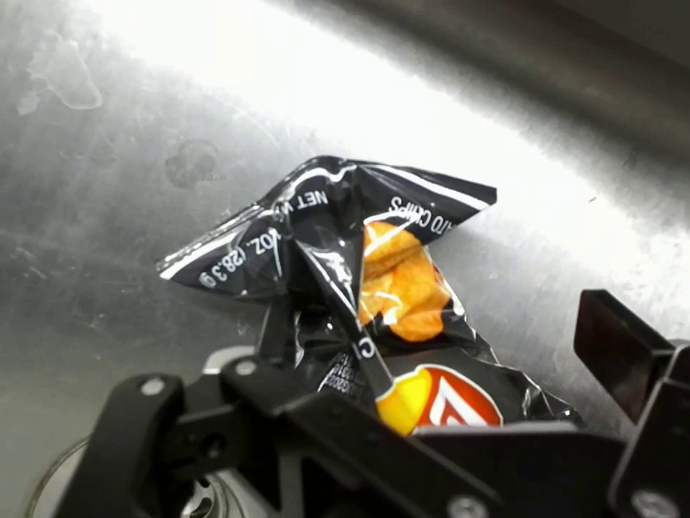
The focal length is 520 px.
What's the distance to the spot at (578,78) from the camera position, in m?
The depth is 0.208 meters.
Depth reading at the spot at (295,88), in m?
Approximately 0.222 meters.
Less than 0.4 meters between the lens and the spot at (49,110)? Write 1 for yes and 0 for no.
1
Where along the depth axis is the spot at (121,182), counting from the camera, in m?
I'd say 0.224 meters.
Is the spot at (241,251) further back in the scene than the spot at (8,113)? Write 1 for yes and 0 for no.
0
